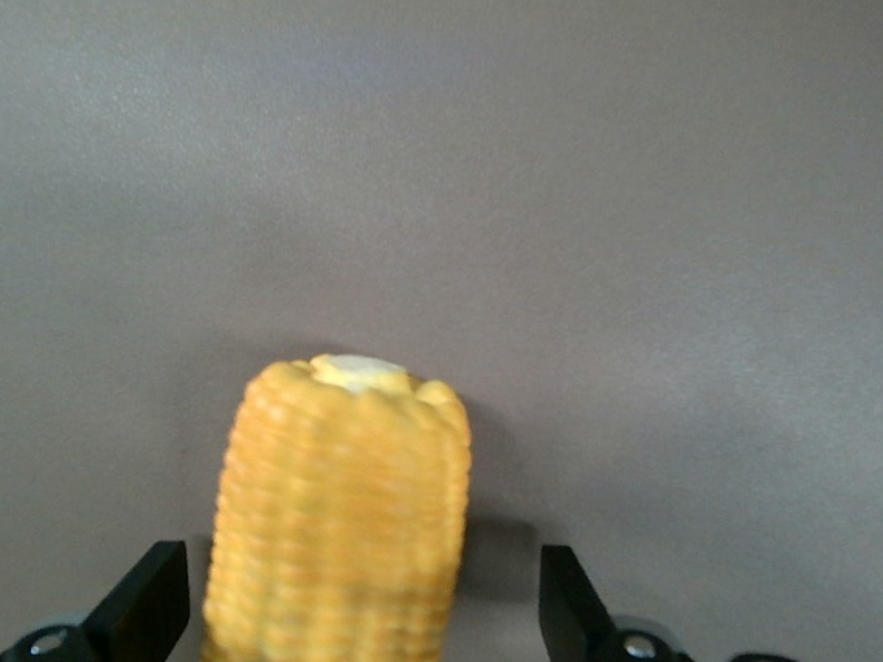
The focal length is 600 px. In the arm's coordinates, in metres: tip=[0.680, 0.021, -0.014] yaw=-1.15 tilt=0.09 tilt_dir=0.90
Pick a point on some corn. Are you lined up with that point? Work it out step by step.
Corn: at (340, 524)
Where the gripper would land: (369, 558)
Error right in the picture ≈ -0.001 m
Error up in the picture ≈ 0.025 m
Picture right, in the arm's axes = (cos(yaw), sin(yaw)) = (cos(-1.15), sin(-1.15)) = (0.408, -0.913)
Picture up, in the arm's axes = (-sin(yaw), cos(yaw)) = (0.913, 0.408)
Move = error right * picture right + error up * picture up = -0.001 * (0.408, -0.913) + 0.025 * (0.913, 0.408) = (0.022, 0.011) m
New position = tip + move = (0.680, 0.021) + (0.022, 0.011) = (0.702, 0.032) m
Length of the move = sqrt(0.022^2 + 0.011^2) = 0.025 m
Lined up (within 0.02 m)? 0.025 >= 0.02, so no
